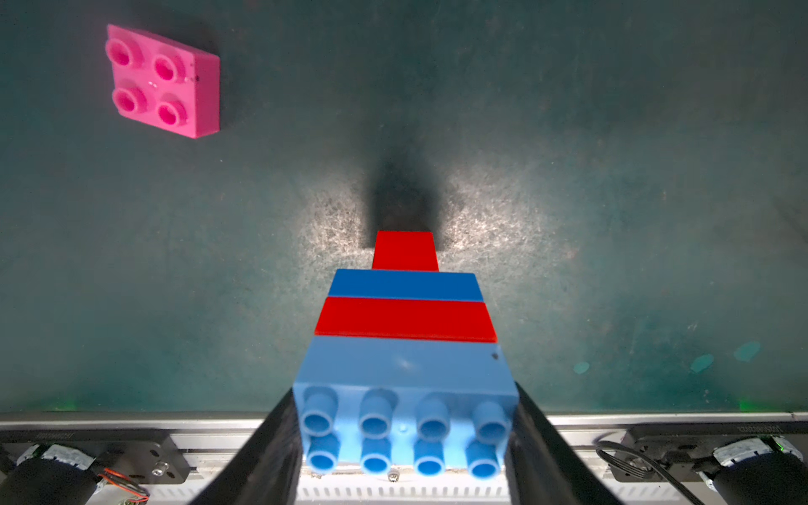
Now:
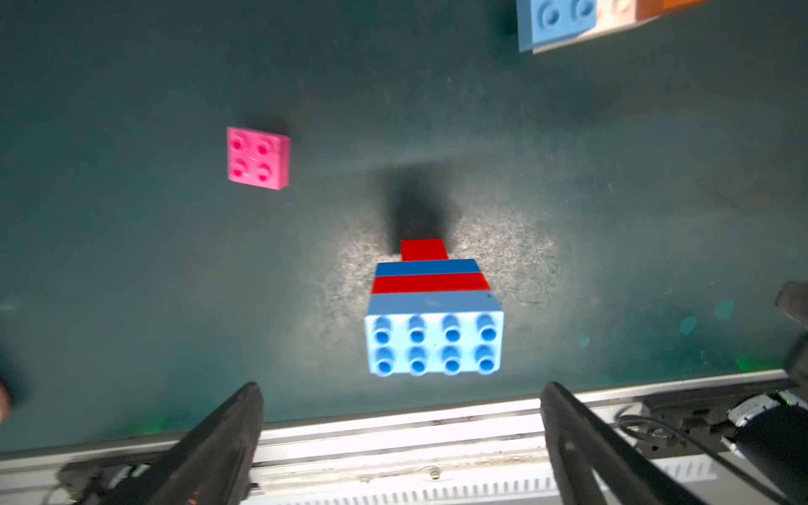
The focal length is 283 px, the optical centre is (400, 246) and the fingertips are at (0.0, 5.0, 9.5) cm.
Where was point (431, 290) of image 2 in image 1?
[407, 333]
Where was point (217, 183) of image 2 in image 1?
[104, 115]
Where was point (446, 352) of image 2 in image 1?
[421, 445]
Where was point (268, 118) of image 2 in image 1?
[182, 20]
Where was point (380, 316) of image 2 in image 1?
[318, 384]
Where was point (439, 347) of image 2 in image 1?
[411, 434]
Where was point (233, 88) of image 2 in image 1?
out of view
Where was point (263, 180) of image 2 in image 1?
[171, 122]
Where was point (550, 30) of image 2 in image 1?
out of view
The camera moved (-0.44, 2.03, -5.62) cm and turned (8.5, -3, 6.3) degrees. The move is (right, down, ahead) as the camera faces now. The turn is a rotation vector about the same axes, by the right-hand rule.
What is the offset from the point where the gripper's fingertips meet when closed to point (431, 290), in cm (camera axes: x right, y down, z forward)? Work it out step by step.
In image 1: (407, 333)
Lens distortion: small
Without the rotation = (407, 333) rotated by (-8.5, 3, -6.3) degrees = (435, 380)
Shift in y = 380 - 290 = 90 px
Pixels from centre = 380 - 246 = 134 px
Depth = (focal length · move down - pixels from centre · move ahead) / shift = (283 · 2.03 - 134 · (-5.62)) / 90 = (574.49 - (-753.08)) / 90 = 1327.57 / 90 = 14.8 cm
Right of the camera ≈ 1.6 cm
Down from the camera ≈ 2.1 cm
From the fingertips = (right, down, depth) - fingertips = (1.6, 2.1, 14.8) - (0.0, 5.0, 9.5) = (1.6, -2.9, 5.3) cm
Between the fingers? no
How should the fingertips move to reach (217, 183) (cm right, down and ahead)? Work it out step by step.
In image 1: (104, 115)
Lens distortion: small
Without the rotation = (104, 115) rotated by (-8.5, 3, -6.3) degrees = (137, 197)
Shift in x = 137 - 217 = -80 px
Pixels from centre = 137 - 400 = -263 px
Depth = (focal length · move right - pixels from centre · move ahead) / shift = (283 · (-0.44) - (-263) · (-5.62)) / (-80) = (-124.52 - 1478.06) / (-80) = -1602.58 / (-80) = 20.0 cm
Right of the camera ≈ -12.9 cm
Down from the camera ≈ -4.2 cm
From the fingertips = (right, down, depth) - fingertips = (-12.9, -4.2, 20.0) - (0.0, 5.0, 9.5) = (-12.9, -9.2, 10.5) cm
Between the fingers? no
